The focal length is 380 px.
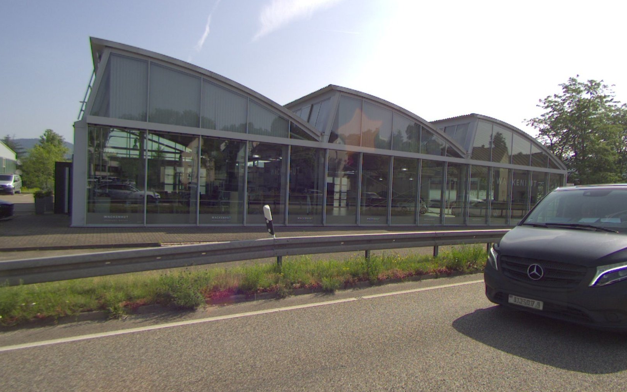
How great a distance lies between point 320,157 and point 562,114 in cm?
4349

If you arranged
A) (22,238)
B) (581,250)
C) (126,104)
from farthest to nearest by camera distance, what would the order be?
(126,104) → (22,238) → (581,250)

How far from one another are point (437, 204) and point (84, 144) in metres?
17.9

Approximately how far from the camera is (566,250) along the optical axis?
17.6ft

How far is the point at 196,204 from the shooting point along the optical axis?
50.5ft

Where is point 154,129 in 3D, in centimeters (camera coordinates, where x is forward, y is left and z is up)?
(1454, 613, 243)

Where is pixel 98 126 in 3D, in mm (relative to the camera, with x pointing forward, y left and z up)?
(13888, 7927, 2470)

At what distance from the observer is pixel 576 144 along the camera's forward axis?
53864 mm

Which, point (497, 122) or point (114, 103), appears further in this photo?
point (497, 122)

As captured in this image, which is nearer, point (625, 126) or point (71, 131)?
point (71, 131)

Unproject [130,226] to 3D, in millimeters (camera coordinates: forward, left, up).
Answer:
(13815, 6720, -1081)

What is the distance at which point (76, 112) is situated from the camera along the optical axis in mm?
13841

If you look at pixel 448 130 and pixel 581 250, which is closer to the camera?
pixel 581 250

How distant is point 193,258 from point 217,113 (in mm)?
11341

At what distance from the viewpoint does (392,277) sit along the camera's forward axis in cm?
724

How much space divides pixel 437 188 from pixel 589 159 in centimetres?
3433

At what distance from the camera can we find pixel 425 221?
2170cm

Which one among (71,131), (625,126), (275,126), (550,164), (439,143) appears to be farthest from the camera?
(625,126)

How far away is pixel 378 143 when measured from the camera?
20.1 meters

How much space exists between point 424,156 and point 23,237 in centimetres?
1824

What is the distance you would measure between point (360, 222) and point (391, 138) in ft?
15.7

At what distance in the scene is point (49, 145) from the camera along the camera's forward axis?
70427 millimetres

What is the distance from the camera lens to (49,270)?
4.83m
